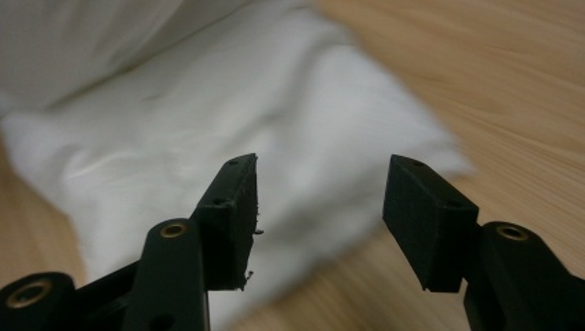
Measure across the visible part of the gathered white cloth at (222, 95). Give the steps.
Actual size: about 25.1 cm
Edge pixels: (55, 205), (332, 24)
Size in the image = sqrt((332 - 55)^2 + (205 - 24)^2) = 331 px
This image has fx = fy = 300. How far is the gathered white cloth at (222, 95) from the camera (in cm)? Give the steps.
Depth = focal length * actual size / size in the image = 300 * 25.1 / 331 = 22.7 cm
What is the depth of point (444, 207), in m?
0.070
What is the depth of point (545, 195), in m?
0.163
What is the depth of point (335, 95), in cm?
21.6
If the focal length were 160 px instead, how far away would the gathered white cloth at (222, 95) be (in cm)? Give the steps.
Depth = focal length * actual size / size in the image = 160 * 25.1 / 331 = 12.1 cm
